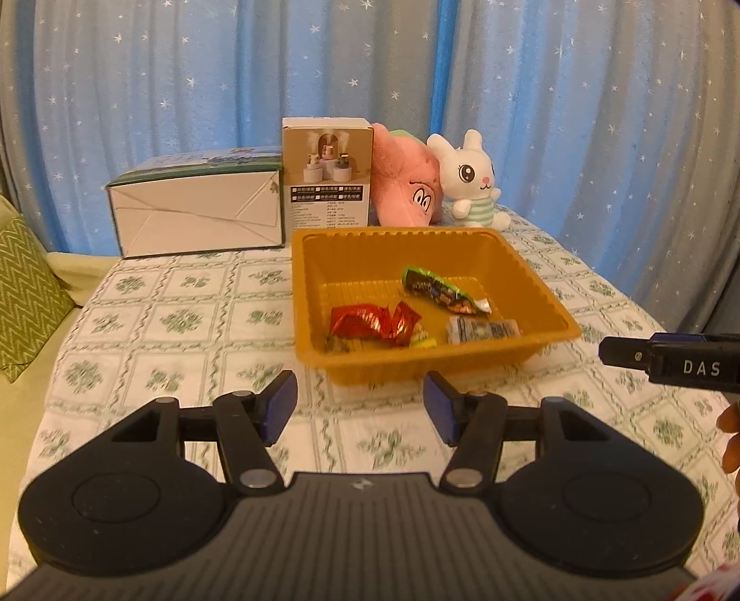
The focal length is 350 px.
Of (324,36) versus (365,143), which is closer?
(365,143)

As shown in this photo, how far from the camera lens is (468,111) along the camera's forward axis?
0.66 meters

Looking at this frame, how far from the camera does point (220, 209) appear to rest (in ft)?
1.53

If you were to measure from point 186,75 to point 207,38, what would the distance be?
10.3 cm

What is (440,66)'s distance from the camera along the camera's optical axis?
23.85 inches

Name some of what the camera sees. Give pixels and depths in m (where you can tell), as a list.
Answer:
- pink plush [409, 182]: 0.544 m
- green wrapped snack [436, 288]: 0.407 m
- green zigzag cushion [22, 287]
- small yellow-green candy [422, 340]
- clear flat packet [481, 330]
- tan product box [328, 173]: 0.496 m

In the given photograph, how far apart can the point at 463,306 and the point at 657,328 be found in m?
0.35

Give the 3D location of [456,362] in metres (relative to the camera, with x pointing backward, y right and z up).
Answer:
(-0.308, 0.078, -0.056)

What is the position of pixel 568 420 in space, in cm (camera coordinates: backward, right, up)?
(-8.0, 5.3, -3.2)

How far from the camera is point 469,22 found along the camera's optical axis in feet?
1.76

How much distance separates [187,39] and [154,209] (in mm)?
495

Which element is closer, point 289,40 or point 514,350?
point 514,350

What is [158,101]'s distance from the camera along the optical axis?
649mm

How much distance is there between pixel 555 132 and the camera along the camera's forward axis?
0.72 metres

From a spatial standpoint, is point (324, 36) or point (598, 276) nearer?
point (598, 276)

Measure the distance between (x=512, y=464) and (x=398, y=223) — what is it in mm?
384

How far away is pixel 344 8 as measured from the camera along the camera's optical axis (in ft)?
1.86

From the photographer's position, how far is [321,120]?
485 millimetres
